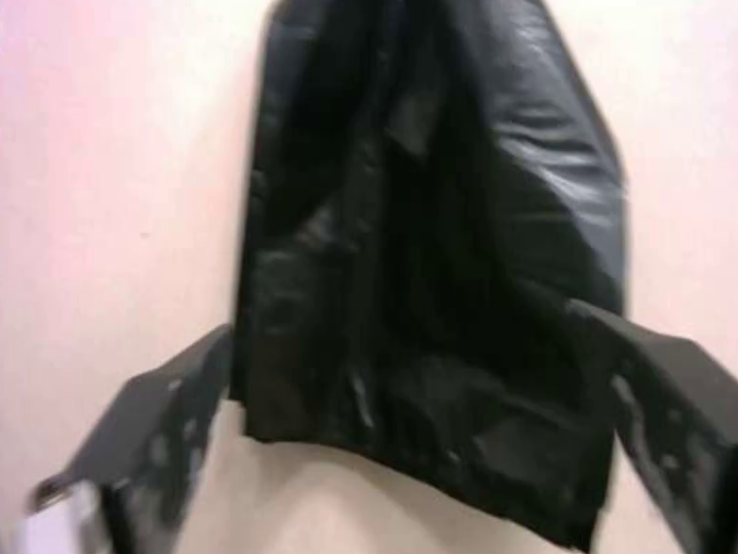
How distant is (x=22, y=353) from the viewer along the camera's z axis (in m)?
0.58

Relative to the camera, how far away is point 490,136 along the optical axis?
0.34 metres

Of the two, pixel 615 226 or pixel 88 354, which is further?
pixel 88 354

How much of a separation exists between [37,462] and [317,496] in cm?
38.9

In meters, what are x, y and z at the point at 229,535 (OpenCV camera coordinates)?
(-0.155, 0.215, 0.500)

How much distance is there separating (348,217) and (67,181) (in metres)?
0.38

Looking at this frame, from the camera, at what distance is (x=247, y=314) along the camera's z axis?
416mm

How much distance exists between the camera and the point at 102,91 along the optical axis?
20.56 inches

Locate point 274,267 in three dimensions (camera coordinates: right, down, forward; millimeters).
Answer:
(-83, -6, 402)

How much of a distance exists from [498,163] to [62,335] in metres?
0.53

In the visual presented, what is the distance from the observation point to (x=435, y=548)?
43.5cm

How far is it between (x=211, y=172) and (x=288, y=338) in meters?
0.17

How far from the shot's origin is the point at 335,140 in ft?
1.25

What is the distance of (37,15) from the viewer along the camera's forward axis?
1.796 ft

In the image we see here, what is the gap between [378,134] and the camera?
0.38 m

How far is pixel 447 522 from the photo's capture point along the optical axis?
0.43 m

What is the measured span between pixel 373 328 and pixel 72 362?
15.65 inches

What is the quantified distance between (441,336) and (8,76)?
0.59 meters

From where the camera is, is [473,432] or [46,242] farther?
[46,242]

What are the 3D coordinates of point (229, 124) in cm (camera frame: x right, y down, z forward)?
(-14.5, -11.8, 47.5)
